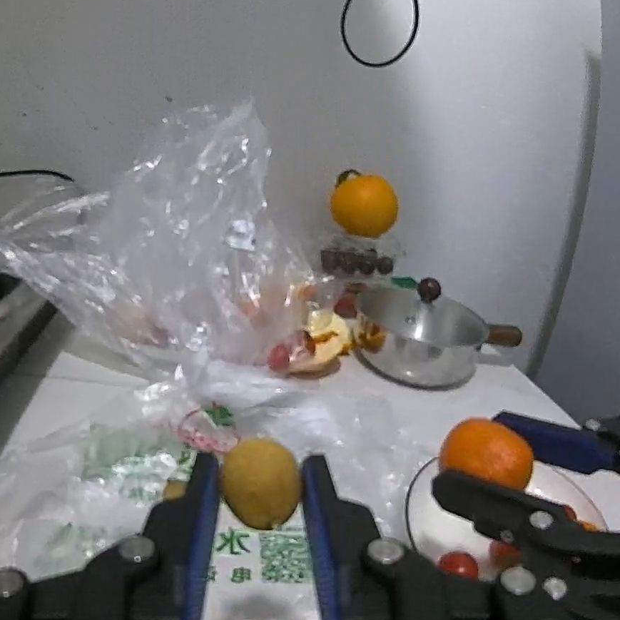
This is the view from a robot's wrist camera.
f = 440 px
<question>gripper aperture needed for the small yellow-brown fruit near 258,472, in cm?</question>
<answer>2.1 cm</answer>
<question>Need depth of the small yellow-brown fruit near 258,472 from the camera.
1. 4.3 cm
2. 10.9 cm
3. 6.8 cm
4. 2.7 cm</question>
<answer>2.</answer>
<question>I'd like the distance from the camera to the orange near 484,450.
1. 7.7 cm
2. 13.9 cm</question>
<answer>2.</answer>
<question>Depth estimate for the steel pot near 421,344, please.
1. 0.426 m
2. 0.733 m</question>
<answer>1.</answer>
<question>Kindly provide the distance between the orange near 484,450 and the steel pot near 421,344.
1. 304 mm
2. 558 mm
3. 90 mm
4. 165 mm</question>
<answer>1.</answer>
